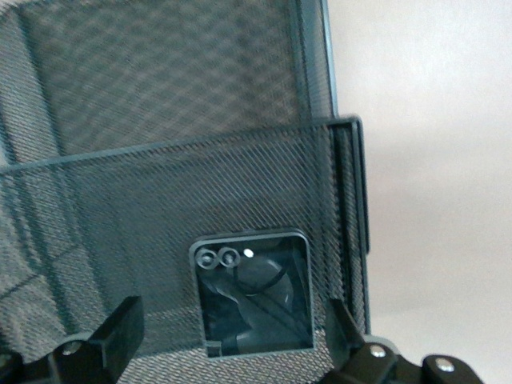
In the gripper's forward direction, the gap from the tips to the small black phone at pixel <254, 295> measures 2.7 centimetres.
